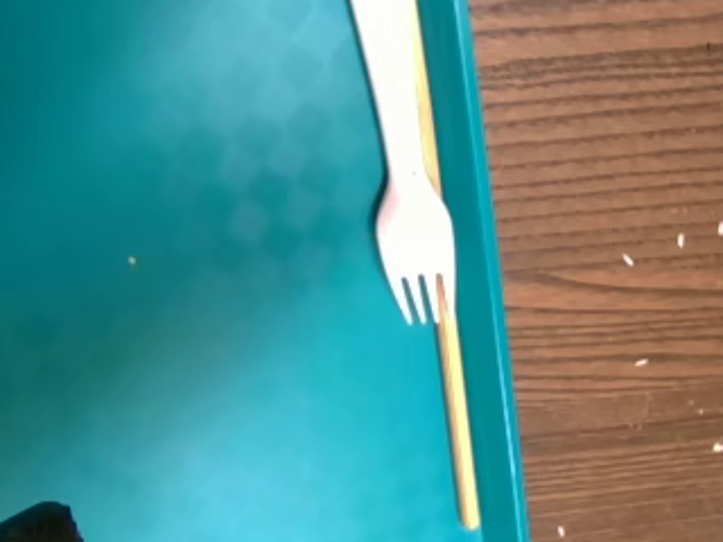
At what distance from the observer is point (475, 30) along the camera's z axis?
9.73 inches

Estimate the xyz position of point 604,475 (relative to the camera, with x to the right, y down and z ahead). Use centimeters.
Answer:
(11.0, 9.3, 32.2)

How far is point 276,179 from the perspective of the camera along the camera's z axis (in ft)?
0.800

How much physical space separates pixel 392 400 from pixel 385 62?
0.124 m

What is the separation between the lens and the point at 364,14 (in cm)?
22.8

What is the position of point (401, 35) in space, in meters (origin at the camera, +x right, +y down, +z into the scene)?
(0.013, -0.074, 0.231)

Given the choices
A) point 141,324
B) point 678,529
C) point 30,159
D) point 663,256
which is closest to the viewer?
point 30,159

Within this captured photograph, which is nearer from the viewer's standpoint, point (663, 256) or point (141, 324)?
point (141, 324)

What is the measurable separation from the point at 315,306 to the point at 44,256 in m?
0.086

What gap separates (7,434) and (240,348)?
78mm

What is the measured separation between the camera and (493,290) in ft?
0.849

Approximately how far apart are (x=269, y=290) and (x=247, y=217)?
0.026 metres

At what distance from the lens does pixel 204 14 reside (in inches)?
8.84

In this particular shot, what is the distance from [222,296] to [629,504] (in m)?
0.215

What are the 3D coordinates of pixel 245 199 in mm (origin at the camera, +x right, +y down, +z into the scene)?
(-37, -23, 243)

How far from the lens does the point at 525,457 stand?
0.308 meters

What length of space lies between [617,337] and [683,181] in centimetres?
6.9

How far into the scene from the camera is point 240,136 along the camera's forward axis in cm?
23.7

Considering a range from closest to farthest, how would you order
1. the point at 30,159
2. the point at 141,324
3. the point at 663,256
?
1. the point at 30,159
2. the point at 141,324
3. the point at 663,256

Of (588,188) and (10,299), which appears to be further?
(588,188)

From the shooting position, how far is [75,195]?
0.232m

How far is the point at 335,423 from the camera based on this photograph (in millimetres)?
276
